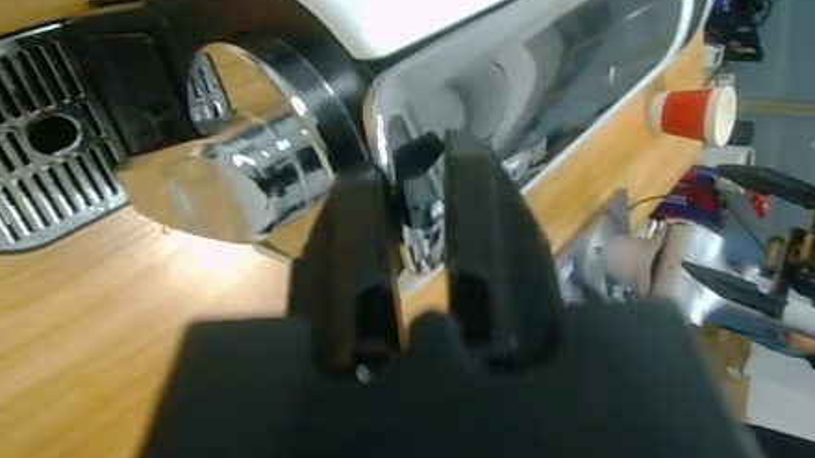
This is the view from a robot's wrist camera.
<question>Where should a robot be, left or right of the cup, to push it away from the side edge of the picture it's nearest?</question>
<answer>Right</answer>
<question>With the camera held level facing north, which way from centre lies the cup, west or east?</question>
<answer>East</answer>
